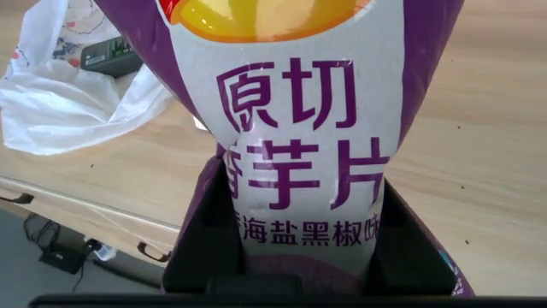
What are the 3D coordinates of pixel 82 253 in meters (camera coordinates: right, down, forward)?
(-0.792, 0.417, 1.161)

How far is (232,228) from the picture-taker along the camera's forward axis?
0.08 m

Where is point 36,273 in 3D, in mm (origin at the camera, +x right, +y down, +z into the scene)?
(-971, 493, 1147)

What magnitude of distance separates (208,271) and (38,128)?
406 mm

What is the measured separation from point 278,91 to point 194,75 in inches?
0.81

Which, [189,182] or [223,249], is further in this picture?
[189,182]

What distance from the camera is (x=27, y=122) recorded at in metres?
0.35

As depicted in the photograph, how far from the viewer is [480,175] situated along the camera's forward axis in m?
0.30

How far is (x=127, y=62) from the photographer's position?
43.9cm

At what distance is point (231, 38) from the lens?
0.06 meters

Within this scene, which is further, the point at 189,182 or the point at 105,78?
the point at 105,78

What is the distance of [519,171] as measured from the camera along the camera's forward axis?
0.30m

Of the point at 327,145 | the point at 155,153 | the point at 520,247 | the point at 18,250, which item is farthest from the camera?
the point at 18,250

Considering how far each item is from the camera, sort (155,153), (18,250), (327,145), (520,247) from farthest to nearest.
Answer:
(18,250)
(155,153)
(520,247)
(327,145)

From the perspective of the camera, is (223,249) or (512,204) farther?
(512,204)

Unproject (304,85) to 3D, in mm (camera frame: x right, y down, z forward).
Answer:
(7, -15, 61)

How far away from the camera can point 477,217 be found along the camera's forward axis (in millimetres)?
286

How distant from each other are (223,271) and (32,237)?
160.6cm

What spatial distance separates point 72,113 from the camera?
1.213ft

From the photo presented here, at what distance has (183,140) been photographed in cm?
36.4

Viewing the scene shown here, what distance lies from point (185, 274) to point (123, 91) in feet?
1.40

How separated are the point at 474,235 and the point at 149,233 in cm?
36.3

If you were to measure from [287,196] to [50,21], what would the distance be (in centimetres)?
55.6
